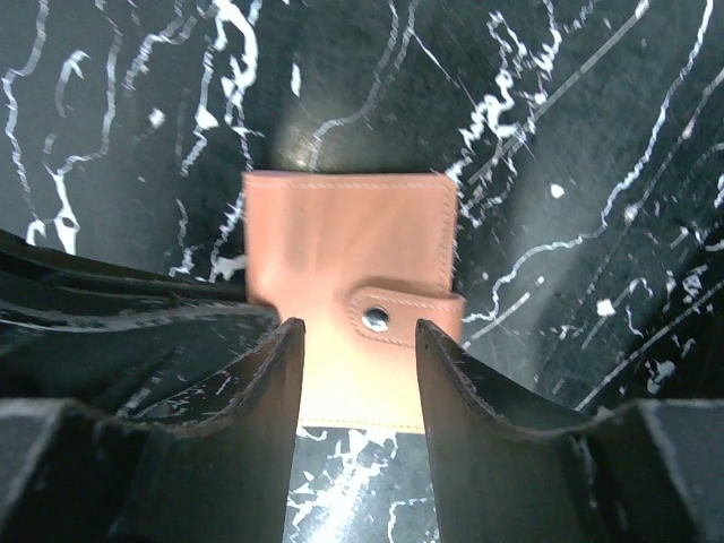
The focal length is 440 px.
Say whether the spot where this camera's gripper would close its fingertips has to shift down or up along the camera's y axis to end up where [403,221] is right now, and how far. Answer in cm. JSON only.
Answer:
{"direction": "up", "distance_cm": 3.9}

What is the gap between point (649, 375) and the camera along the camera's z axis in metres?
0.17

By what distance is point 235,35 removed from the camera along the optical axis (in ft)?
0.53

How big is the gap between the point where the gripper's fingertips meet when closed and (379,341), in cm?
2.0

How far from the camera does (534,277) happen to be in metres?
0.17

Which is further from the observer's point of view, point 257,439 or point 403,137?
point 403,137

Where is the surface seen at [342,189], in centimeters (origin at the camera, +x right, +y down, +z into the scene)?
(-0.8, -3.0, 15.3)

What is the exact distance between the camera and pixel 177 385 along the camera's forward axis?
145 mm

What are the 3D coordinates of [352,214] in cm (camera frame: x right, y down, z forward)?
(-0.5, -2.2, 15.6)

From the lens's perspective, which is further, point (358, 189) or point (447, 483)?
point (358, 189)

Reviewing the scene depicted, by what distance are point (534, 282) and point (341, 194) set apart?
8.0cm

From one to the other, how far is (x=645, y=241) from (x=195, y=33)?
0.18 meters

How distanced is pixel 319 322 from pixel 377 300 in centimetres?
2.5

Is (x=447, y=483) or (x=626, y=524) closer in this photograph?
(x=626, y=524)

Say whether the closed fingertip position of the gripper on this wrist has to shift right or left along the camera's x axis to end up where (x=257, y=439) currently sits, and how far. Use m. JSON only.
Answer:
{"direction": "left", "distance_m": 0.019}

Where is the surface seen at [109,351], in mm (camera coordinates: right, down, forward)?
(-71, 21, 122)

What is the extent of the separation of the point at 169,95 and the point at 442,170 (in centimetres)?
11.0

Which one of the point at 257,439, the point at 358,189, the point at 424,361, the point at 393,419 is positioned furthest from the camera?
the point at 393,419

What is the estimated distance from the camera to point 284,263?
163mm

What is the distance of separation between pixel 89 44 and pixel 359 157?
115 millimetres

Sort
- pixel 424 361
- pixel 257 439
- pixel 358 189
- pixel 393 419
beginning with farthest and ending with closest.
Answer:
pixel 393 419 → pixel 358 189 → pixel 424 361 → pixel 257 439

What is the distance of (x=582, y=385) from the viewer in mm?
176

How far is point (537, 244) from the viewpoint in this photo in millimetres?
164

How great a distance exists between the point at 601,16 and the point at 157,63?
0.16 metres

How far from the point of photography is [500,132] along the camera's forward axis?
0.15 metres

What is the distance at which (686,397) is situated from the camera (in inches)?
6.65

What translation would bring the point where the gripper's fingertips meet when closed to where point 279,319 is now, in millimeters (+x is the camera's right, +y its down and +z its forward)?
(-32, -3, 22)
